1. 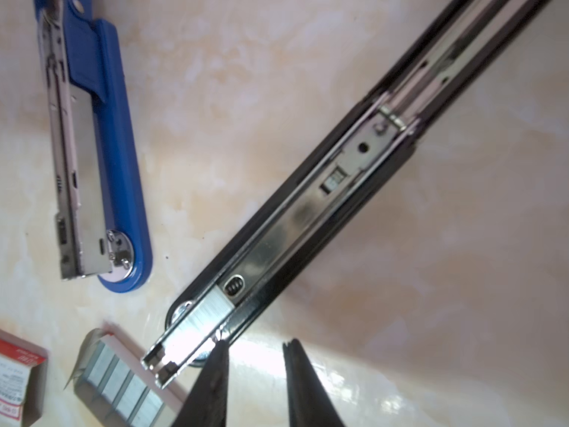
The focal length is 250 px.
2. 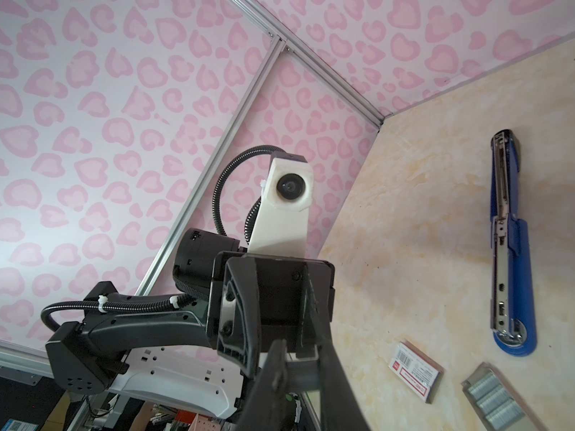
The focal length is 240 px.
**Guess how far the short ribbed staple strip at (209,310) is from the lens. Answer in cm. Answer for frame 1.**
The photo places the short ribbed staple strip at (209,310) at a depth of 10.1 cm.

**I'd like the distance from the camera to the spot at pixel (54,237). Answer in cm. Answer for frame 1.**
Seen from the camera, the spot at pixel (54,237) lies at a depth of 15.2 cm.

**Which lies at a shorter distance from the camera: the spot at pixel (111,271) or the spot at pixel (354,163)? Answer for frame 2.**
Out of the spot at pixel (111,271) and the spot at pixel (354,163), closest to the camera is the spot at pixel (111,271).

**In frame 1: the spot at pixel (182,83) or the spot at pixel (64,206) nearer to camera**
Between the spot at pixel (182,83) and the spot at pixel (64,206), the lens is nearest to the spot at pixel (64,206).

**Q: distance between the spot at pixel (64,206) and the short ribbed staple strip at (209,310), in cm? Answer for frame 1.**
The estimated distance from the short ribbed staple strip at (209,310) to the spot at pixel (64,206) is 8.9 cm.

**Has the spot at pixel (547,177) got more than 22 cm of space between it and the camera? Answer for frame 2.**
yes

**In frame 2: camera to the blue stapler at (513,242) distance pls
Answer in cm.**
The blue stapler at (513,242) appears at a camera distance of 27.4 cm.

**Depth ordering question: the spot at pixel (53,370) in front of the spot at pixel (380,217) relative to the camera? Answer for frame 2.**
yes

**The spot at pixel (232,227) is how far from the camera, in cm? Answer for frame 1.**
The spot at pixel (232,227) is at a depth of 13.3 cm.

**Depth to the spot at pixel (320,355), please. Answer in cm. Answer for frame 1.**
The depth of the spot at pixel (320,355) is 12.6 cm.

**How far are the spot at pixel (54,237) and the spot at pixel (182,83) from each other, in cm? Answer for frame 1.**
Straight-line distance, the spot at pixel (54,237) to the spot at pixel (182,83): 13.0 cm.

